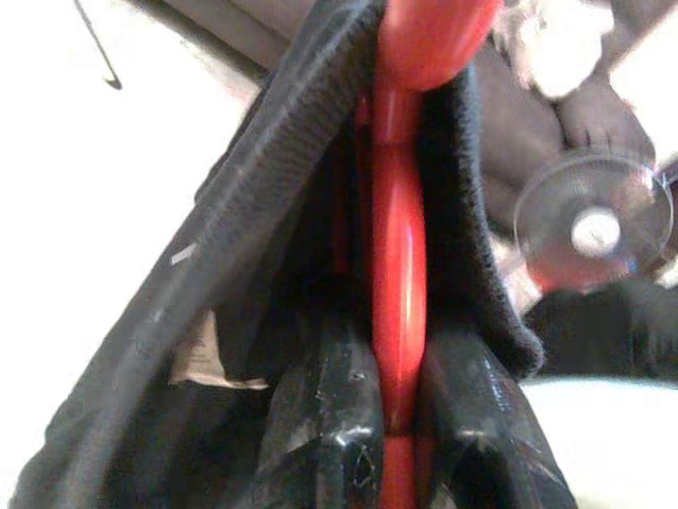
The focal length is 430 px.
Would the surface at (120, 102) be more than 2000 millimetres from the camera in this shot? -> No
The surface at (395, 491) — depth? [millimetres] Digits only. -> 67
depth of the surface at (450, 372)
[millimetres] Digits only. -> 62
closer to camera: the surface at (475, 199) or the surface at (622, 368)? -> surface at (475, 199)
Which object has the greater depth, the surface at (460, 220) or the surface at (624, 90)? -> surface at (624, 90)
